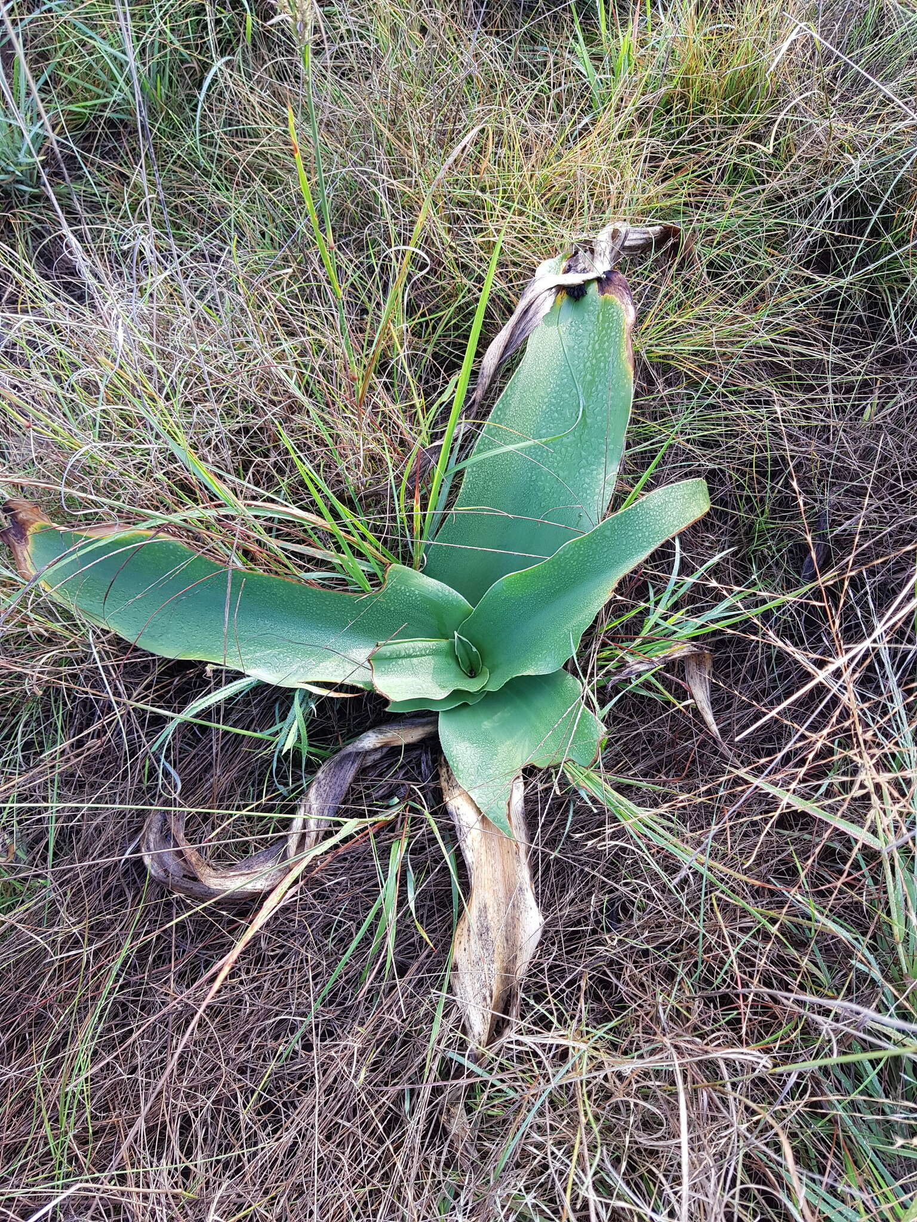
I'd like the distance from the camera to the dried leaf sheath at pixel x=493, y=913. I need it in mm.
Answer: About 627 mm.
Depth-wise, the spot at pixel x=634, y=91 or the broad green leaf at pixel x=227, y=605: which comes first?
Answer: The nearer one is the broad green leaf at pixel x=227, y=605.
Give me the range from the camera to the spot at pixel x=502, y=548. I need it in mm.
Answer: It's about 712 mm away.
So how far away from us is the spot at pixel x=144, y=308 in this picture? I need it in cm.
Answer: Roughly 76.8 cm from the viewpoint.
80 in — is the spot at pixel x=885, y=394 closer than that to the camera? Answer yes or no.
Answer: yes
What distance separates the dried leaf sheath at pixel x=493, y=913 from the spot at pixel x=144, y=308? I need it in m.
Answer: Estimated: 0.526 m.
